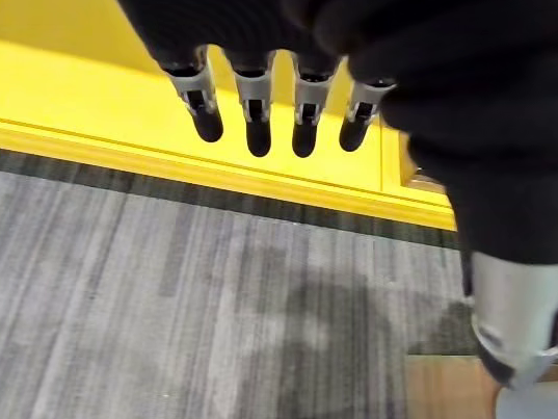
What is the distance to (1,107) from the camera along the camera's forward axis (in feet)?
1.34

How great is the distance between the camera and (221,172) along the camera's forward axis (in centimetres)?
44.0

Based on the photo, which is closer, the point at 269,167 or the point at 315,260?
the point at 269,167

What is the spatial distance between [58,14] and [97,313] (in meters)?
0.45

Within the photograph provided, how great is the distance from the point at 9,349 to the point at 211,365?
1.006 feet

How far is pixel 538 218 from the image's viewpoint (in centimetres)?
5.7

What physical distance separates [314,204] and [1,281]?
518 millimetres

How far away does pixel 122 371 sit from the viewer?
50.2 centimetres

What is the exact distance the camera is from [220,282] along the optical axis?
0.58 m

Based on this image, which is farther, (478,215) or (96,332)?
(96,332)

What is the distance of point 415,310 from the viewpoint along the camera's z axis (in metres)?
0.61

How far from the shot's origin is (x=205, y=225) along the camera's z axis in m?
0.61

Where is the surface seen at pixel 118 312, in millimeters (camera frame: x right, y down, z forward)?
(-265, 171, 534)

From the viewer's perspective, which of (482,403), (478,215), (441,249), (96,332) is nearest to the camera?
(478,215)

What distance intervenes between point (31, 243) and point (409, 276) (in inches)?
27.09

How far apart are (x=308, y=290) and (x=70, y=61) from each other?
505 mm

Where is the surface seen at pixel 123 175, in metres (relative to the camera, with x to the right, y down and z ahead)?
(-0.294, -0.064, 0.622)

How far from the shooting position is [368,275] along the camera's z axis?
0.62m

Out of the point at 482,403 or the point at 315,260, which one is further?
the point at 315,260

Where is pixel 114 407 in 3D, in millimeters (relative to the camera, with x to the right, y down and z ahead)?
(-249, 300, 481)

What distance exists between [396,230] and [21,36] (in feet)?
2.26

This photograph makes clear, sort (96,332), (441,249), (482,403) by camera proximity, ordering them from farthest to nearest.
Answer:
(441,249) → (96,332) → (482,403)

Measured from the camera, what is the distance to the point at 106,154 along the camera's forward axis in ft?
1.40
